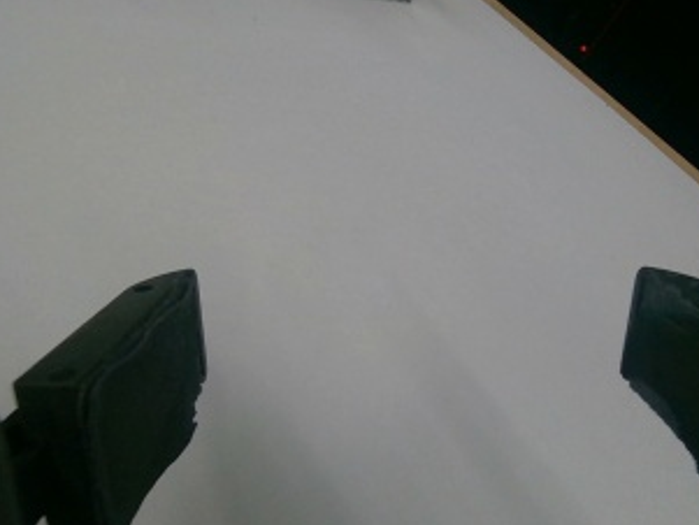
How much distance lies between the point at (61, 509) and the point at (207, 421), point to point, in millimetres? 69 millimetres
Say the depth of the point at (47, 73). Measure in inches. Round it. 8 inches
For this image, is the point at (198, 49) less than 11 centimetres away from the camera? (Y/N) N
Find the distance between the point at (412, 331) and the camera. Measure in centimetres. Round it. 17 centimetres
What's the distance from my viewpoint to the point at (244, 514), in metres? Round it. 0.12 metres
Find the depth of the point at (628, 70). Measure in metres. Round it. 1.60 metres
